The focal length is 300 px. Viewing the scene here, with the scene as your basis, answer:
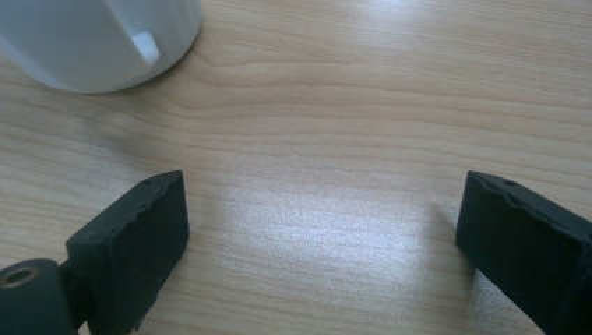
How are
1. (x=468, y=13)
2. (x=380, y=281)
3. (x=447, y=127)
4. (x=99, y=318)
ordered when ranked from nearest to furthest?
(x=99, y=318)
(x=380, y=281)
(x=447, y=127)
(x=468, y=13)

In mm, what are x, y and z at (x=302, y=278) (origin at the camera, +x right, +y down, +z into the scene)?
(2, 35, 95)

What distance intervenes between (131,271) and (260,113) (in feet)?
0.253

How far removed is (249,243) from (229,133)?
4.4cm

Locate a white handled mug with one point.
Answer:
(98, 42)

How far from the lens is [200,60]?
137mm

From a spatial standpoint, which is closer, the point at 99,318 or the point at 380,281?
the point at 99,318

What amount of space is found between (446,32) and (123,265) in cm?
16.1

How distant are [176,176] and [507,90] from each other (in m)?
0.137

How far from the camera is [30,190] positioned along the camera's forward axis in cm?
10.8

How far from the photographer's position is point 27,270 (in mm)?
53

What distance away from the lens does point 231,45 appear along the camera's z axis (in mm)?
141

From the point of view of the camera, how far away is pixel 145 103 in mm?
125

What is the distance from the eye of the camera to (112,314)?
0.060 m

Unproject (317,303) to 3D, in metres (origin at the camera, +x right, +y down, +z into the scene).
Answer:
(0.007, 0.041, 0.092)

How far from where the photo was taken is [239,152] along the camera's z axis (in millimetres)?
115

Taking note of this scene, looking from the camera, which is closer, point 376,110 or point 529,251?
point 529,251

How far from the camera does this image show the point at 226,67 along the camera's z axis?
0.442ft
